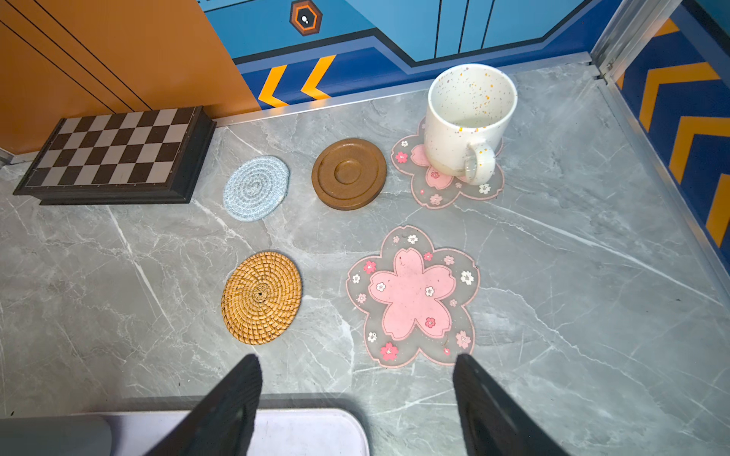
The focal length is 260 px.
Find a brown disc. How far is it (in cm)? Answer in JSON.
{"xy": [349, 174], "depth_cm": 37.3}
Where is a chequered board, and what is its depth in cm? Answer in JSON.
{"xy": [114, 154], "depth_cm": 42.9}
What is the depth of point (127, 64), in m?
0.411
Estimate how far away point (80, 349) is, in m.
0.346
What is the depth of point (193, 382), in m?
0.306
